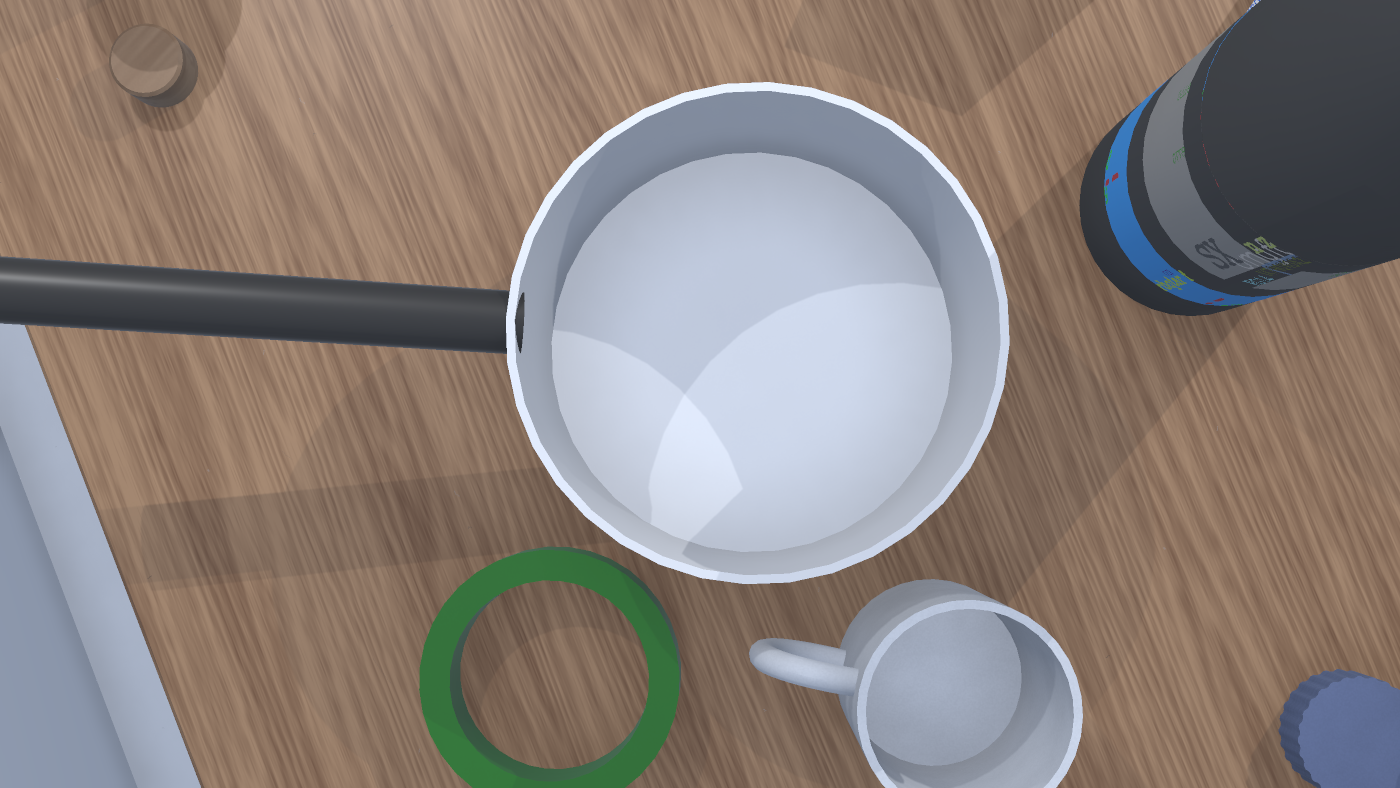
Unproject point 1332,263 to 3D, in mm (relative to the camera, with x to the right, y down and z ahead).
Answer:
(187, -39, 454)

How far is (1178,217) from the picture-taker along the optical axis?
0.501m

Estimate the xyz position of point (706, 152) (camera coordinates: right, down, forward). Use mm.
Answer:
(3, -95, 602)

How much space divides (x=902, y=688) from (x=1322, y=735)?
15.9cm

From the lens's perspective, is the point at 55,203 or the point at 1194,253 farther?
the point at 55,203

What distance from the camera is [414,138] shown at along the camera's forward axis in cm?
61.8

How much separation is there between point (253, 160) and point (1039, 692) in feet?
1.218

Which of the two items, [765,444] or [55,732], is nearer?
[765,444]

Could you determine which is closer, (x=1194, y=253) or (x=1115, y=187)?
(x=1194, y=253)

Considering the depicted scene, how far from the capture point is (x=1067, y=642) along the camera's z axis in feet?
1.985

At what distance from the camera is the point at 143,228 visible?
617 mm

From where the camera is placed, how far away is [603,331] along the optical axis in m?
0.609

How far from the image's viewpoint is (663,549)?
0.537 m

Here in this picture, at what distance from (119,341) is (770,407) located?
10.33 inches

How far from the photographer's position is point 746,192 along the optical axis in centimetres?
61.1

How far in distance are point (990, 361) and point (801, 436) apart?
102mm

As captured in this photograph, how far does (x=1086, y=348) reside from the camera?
2.002 ft

